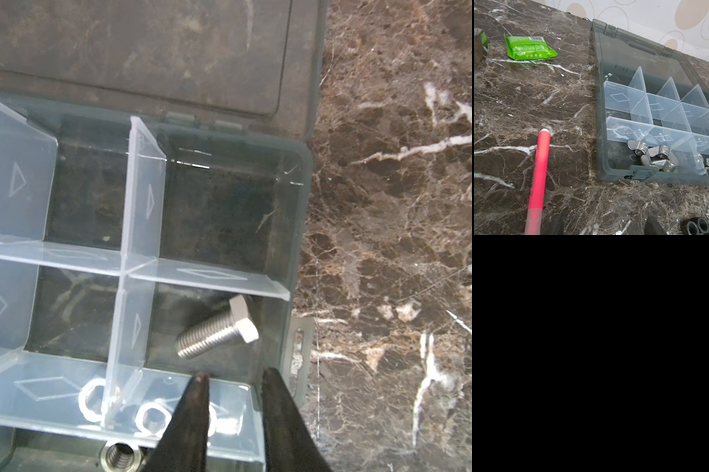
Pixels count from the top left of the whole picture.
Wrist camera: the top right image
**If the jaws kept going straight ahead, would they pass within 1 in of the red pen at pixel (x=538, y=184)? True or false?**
false

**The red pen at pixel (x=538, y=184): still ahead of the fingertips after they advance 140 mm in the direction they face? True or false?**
false

